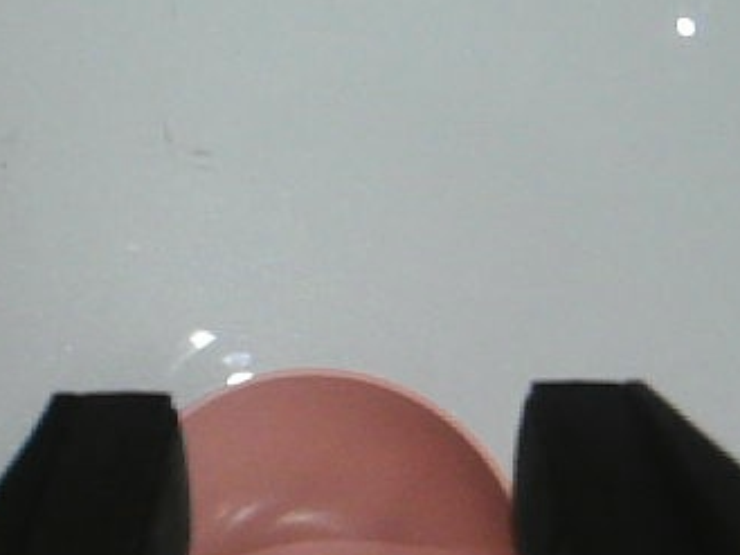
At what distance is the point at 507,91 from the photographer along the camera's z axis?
561 millimetres

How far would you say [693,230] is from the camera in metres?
0.511

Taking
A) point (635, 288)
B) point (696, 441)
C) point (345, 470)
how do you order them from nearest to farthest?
point (696, 441), point (345, 470), point (635, 288)

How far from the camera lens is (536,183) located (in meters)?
0.523

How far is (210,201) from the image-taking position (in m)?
0.505

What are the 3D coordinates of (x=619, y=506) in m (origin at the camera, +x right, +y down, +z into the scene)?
(0.020, 0.018, 0.094)

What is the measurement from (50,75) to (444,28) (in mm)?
209

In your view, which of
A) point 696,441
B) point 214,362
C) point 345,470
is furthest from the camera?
point 214,362

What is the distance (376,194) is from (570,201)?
9.0cm

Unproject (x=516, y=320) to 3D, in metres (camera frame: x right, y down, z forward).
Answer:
(0.062, 0.018, 0.475)

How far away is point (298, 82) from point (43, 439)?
46.8cm

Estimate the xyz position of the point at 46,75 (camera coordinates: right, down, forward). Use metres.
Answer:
(-0.165, -0.102, 0.550)

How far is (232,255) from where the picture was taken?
19.17 inches

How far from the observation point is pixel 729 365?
1.534 feet

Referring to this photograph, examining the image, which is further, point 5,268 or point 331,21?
point 331,21

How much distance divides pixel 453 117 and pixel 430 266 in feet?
0.313

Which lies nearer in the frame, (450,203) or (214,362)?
(214,362)

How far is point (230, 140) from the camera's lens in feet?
1.738

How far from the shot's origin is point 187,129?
1.747 ft

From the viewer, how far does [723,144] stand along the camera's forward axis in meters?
0.545

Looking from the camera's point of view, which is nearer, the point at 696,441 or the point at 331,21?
the point at 696,441

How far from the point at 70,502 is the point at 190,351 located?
0.365 metres

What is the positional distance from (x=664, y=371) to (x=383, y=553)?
0.146 m
